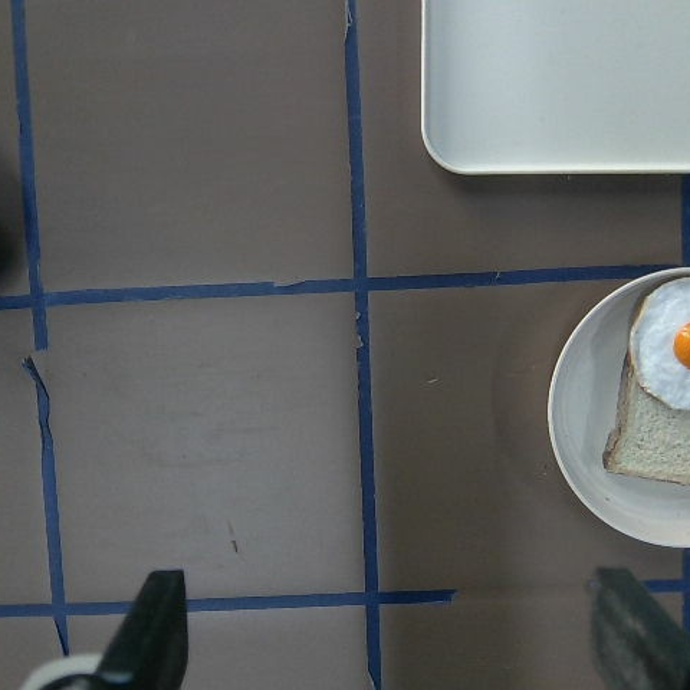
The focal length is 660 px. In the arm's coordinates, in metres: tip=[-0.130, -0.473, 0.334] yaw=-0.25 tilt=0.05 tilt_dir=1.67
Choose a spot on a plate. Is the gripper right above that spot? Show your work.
Plate: at (664, 513)
Spot straight below the gripper: (356, 397)
Offset right in the picture ≈ 0.226 m
Offset up in the picture ≈ -0.089 m
Picture right, in the arm's axes = (cos(yaw), sin(yaw)) = (cos(-0.25), sin(-0.25)) = (0.969, -0.247)
Picture up, in the arm's axes = (-sin(yaw), cos(yaw)) = (0.247, 0.969)
Move = offset right * picture right + offset up * picture up = 0.226 * (0.969, -0.247) + (-0.089) * (0.247, 0.969) = (0.197, -0.142) m
Target = tip + move = (-0.130, -0.473) + (0.197, -0.142) = (0.067, -0.615) m
Length of the move = sqrt(0.197^2 + (-0.142)^2) = 0.243 m
Lined up (within 0.02 m)? 0.243 >= 0.02, so no
